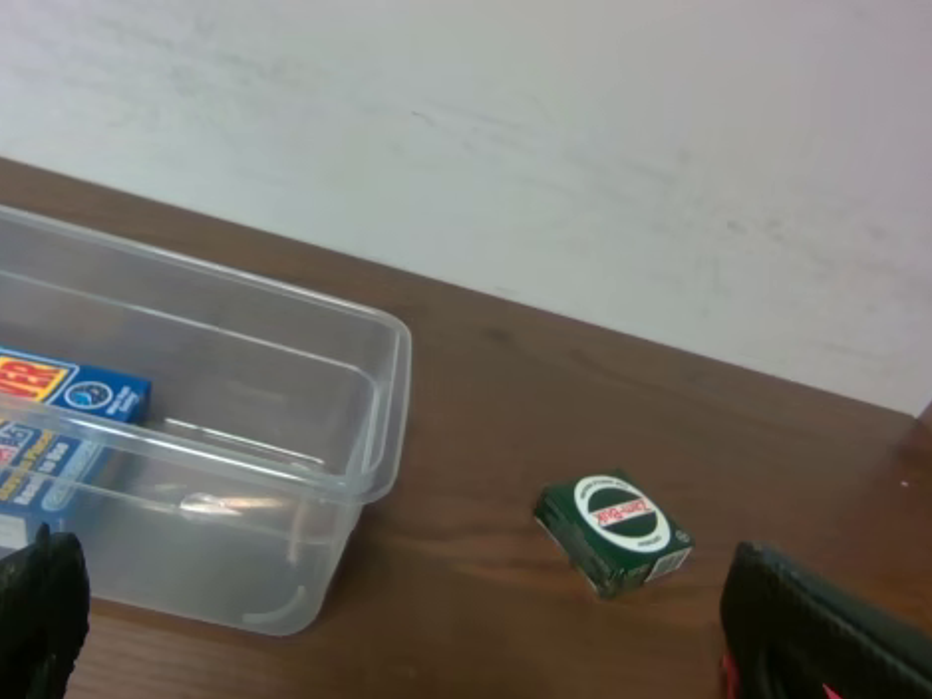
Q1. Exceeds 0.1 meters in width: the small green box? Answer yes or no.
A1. no

